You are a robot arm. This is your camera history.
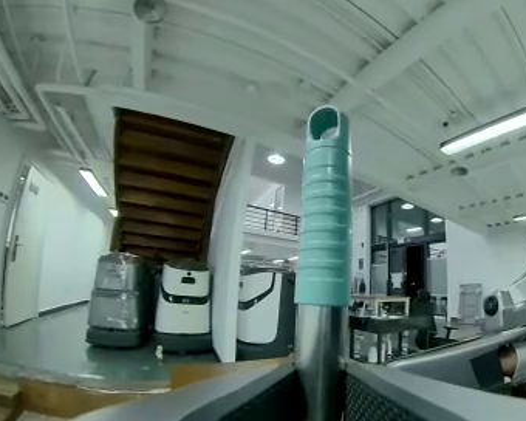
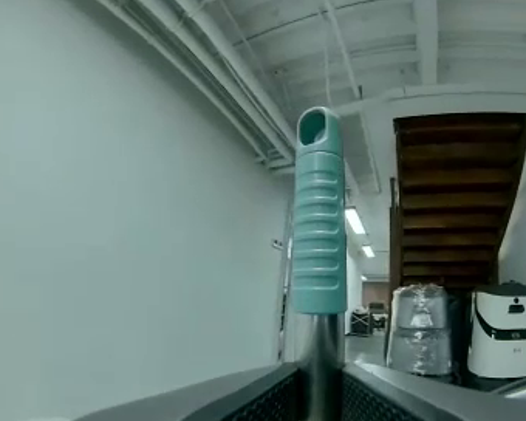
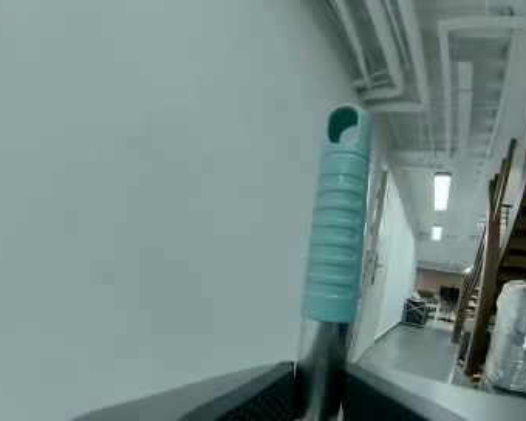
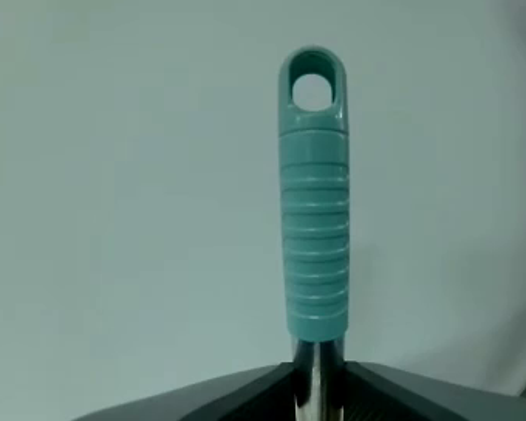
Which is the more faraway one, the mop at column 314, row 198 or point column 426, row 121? point column 426, row 121
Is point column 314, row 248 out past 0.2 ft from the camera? yes
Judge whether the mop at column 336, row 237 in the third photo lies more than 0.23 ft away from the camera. yes
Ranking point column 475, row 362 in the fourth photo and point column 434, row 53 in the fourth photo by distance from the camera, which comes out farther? point column 475, row 362 in the fourth photo
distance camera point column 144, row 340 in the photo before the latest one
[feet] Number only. 2
